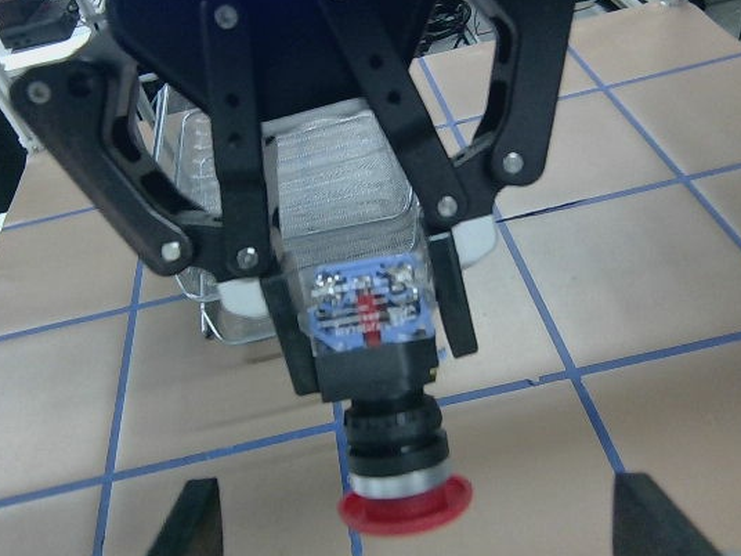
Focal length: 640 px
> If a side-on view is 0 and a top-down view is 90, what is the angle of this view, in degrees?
48
